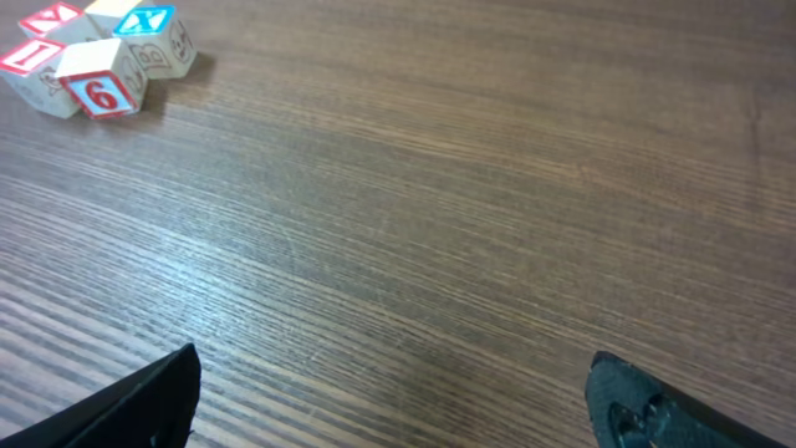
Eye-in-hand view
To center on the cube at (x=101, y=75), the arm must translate left.
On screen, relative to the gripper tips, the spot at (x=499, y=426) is lower.
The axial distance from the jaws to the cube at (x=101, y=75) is 15.2 cm.
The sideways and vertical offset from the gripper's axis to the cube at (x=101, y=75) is 15.7 cm left and 5.4 cm up.
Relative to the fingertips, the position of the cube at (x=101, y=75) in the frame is higher.
